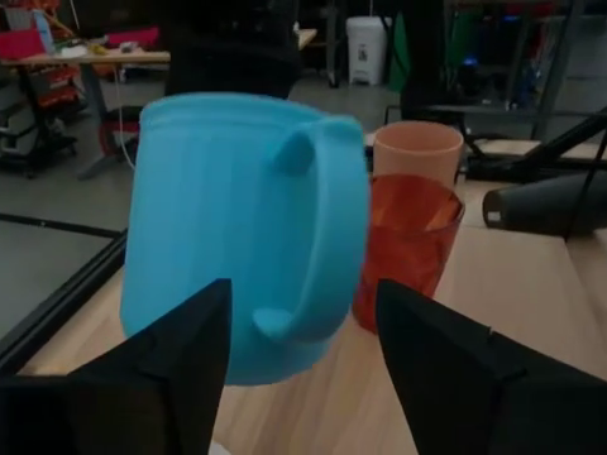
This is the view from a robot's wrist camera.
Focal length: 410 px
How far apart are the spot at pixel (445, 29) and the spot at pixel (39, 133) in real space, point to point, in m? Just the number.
3.202
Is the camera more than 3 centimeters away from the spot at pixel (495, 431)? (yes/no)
Yes.
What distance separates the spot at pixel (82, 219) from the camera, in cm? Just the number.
233.1
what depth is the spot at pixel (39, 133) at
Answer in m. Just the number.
2.888
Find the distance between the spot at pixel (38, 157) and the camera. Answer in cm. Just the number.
288.9
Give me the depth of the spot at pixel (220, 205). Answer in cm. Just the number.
11.6
